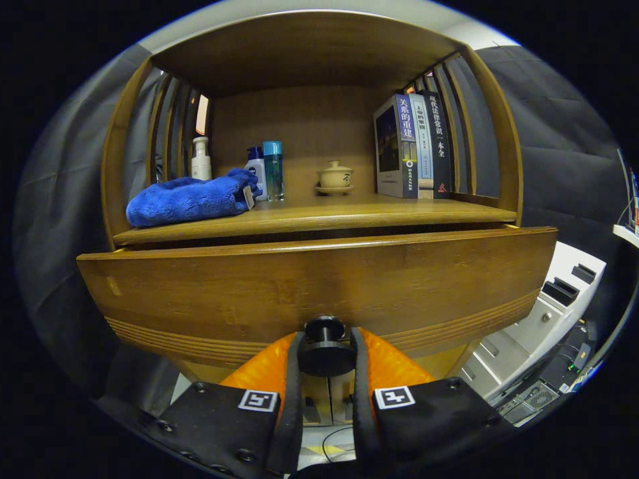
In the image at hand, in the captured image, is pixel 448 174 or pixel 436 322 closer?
pixel 436 322

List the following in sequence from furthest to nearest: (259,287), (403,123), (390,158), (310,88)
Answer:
(310,88) → (390,158) → (403,123) → (259,287)

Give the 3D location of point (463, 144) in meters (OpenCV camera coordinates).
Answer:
(0.261, -0.204, 0.298)

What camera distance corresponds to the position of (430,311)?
14.2 centimetres

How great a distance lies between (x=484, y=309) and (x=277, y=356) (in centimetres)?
18.2

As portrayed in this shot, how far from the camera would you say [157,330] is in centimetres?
14.0

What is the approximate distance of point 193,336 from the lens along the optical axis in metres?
0.140

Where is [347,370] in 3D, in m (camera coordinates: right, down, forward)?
(0.016, 0.088, 0.106)

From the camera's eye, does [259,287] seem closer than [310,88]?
Yes

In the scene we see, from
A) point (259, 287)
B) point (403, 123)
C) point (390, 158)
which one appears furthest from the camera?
point (390, 158)

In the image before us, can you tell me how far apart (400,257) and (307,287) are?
0.200 ft

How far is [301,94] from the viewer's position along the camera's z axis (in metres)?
0.466

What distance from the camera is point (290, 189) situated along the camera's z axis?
0.553m

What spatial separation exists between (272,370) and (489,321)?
19.9 centimetres

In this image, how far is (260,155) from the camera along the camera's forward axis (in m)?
0.439

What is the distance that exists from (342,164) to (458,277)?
47.6 cm

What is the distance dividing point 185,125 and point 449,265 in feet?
1.778

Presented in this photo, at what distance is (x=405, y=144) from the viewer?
1.113 ft

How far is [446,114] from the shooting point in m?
0.307

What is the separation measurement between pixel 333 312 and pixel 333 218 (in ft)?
0.341

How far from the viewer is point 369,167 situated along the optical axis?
536mm

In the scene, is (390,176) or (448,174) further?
(390,176)

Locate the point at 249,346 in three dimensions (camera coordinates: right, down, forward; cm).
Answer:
(-5.5, 9.3, 14.2)
